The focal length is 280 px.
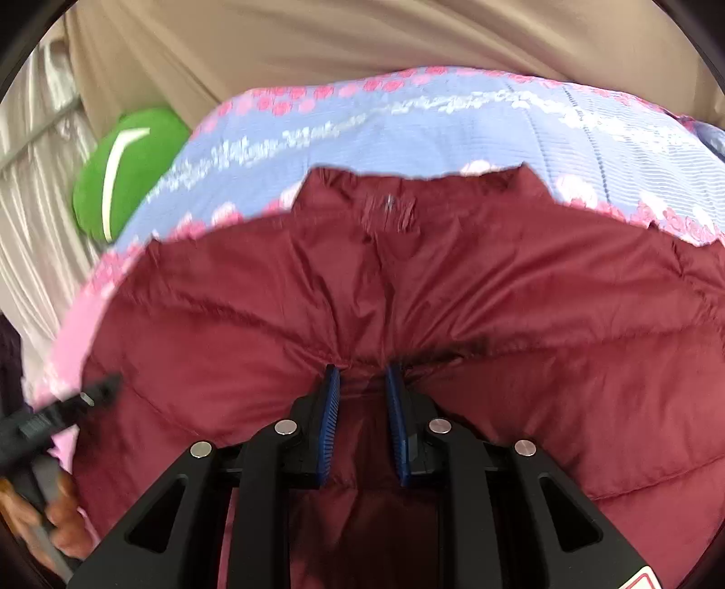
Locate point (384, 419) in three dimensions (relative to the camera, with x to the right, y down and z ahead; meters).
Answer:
(0.008, 0.045, 0.106)

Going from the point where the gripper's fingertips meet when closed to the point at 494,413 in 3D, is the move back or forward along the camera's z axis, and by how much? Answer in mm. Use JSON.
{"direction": "back", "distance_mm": 44}

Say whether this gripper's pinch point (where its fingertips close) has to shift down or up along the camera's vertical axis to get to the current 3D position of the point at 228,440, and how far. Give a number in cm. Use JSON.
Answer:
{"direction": "down", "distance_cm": 2.0}

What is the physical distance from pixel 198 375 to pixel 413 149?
267 mm

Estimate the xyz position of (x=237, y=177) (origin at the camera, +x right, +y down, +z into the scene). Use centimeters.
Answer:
(-18.2, -18.6, 34.6)

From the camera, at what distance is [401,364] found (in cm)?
11.4

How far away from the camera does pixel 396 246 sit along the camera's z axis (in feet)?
0.460

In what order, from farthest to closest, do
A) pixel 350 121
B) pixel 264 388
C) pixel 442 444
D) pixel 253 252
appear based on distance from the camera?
pixel 350 121 → pixel 253 252 → pixel 264 388 → pixel 442 444

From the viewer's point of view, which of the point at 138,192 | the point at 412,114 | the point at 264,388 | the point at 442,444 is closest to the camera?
the point at 442,444

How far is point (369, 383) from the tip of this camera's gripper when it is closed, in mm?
13

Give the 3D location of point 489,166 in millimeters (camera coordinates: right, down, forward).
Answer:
(113, -125, 211)

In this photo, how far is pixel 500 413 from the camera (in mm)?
85

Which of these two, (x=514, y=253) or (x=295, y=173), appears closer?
(x=514, y=253)

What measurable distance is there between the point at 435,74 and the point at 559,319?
0.422 meters

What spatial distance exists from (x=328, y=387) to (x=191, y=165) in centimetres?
53.1

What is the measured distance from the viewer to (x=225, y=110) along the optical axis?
0.389 metres

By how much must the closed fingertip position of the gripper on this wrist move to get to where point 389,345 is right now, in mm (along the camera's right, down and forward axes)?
(10, -20, -11)

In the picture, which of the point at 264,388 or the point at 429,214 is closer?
the point at 264,388

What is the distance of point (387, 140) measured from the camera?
0.869ft

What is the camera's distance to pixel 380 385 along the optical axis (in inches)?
4.56

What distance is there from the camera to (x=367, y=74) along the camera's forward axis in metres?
0.358

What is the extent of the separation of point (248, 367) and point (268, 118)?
45.2 centimetres

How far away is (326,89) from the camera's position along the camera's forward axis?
38.0 centimetres

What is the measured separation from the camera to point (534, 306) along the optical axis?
0.100 meters

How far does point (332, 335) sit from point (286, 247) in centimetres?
5.4

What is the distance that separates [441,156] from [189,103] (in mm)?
586

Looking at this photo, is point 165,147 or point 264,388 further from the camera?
point 165,147
